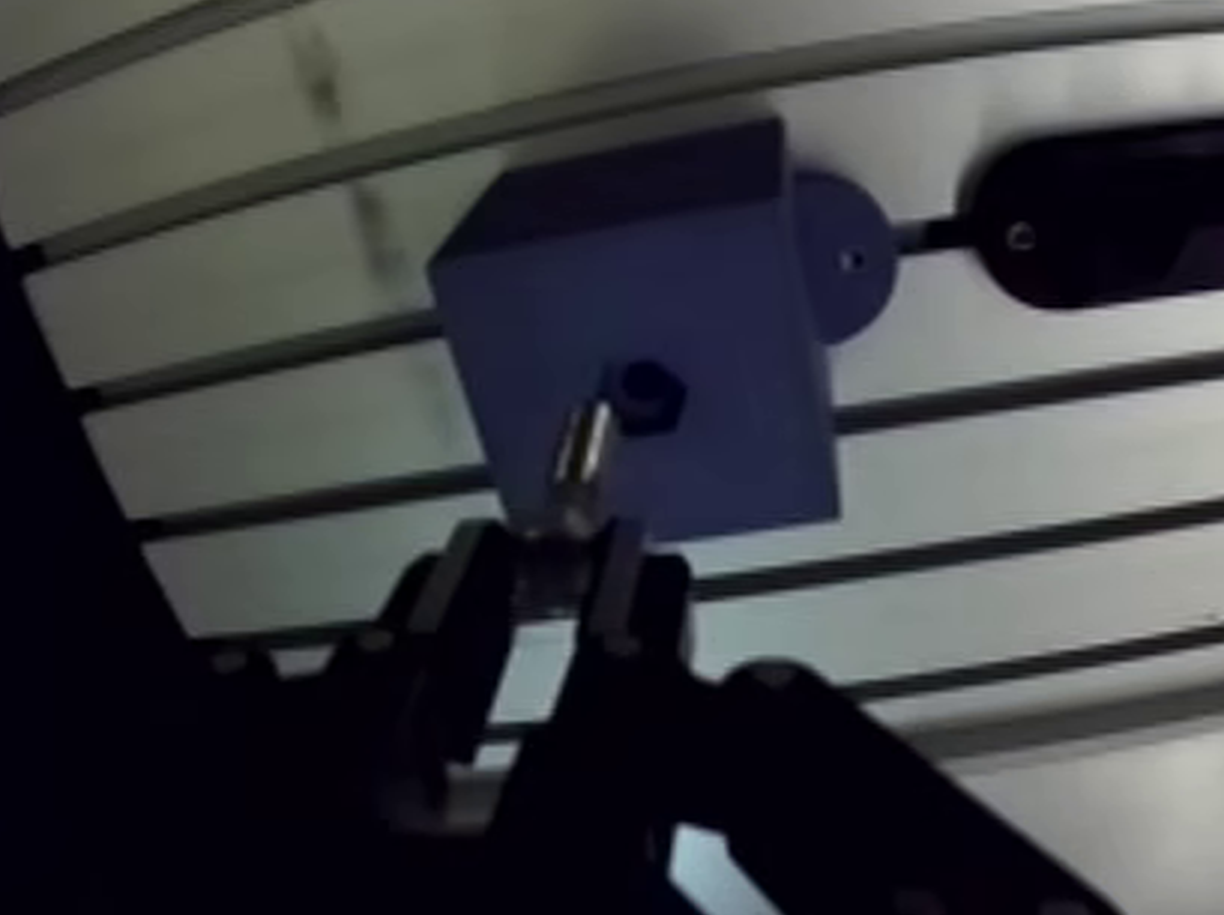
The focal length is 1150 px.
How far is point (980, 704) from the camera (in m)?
0.37
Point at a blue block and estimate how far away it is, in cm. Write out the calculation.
Pixel: (614, 261)
Opposite edges: (466, 380), (813, 317)
Span in pixels = √((813 − 466)² + (380 − 317)²) = 353 px
Real span ≈ 7.4 cm
Distance from the camera = focal length × real span ÷ span in pixels = 1150 × 7.4 ÷ 353 = 24.1 cm
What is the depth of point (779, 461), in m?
0.25
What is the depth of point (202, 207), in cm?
29.9
